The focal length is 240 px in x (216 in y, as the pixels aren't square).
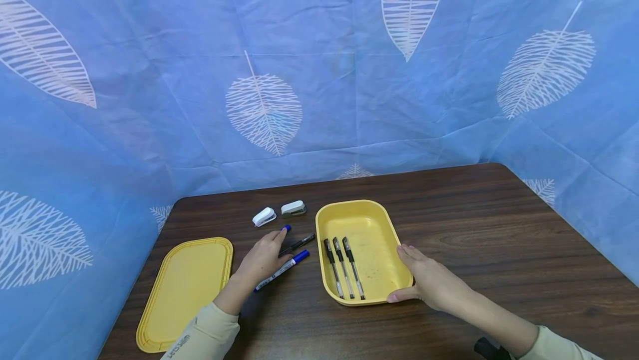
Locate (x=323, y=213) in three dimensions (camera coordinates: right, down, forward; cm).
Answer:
(2.8, 9.4, 62.1)

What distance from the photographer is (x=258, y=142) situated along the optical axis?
0.58 metres

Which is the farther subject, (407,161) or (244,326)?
(407,161)

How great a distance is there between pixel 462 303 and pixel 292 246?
0.35 meters

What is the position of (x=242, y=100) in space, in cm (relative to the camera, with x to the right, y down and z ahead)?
(-14.9, -18.8, 50.5)

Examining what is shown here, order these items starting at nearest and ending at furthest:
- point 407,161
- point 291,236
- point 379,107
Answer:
1. point 379,107
2. point 291,236
3. point 407,161

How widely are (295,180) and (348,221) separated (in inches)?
8.41

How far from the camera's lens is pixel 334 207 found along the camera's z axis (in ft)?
2.04

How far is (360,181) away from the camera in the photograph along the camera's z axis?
0.71m

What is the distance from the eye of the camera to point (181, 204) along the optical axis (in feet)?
2.32

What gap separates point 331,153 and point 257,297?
41.0cm

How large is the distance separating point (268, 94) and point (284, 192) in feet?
1.04

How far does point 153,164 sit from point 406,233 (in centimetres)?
65.7

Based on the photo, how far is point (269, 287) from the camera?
19.96 inches

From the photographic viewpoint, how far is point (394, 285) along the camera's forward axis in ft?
1.57

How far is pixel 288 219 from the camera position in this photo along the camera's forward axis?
2.135ft

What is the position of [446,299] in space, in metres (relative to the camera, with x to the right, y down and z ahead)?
(0.185, 0.182, 0.328)

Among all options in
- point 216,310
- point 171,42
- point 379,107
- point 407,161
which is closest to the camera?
point 216,310

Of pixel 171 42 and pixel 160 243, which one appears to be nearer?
pixel 171 42

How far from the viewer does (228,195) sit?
2.347ft

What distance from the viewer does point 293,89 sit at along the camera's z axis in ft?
1.63

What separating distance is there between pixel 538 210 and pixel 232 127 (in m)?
0.76

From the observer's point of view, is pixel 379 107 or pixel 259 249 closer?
pixel 259 249
